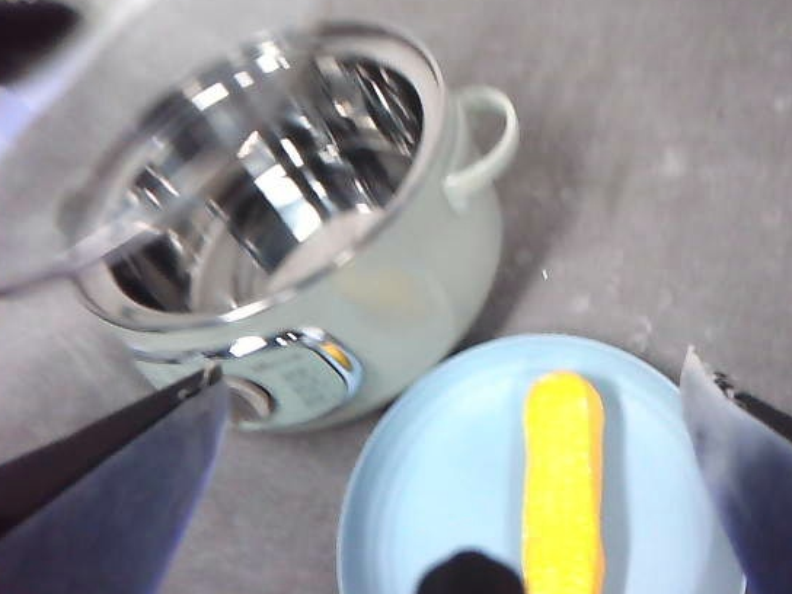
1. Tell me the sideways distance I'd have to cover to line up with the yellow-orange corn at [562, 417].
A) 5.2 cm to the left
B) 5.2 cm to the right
B
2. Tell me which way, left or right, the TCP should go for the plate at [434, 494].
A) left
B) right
A
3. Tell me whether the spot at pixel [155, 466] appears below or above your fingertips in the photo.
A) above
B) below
B
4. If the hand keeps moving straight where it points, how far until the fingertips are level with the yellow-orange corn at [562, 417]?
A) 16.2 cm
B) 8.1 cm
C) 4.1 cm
A
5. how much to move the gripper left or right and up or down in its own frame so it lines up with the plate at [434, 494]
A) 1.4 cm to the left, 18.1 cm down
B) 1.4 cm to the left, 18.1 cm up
A
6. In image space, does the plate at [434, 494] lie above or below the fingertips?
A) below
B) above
A
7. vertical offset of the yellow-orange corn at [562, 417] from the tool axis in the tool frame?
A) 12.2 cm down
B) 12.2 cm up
A
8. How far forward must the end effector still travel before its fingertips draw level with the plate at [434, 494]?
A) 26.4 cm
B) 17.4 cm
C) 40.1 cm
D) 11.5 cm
B
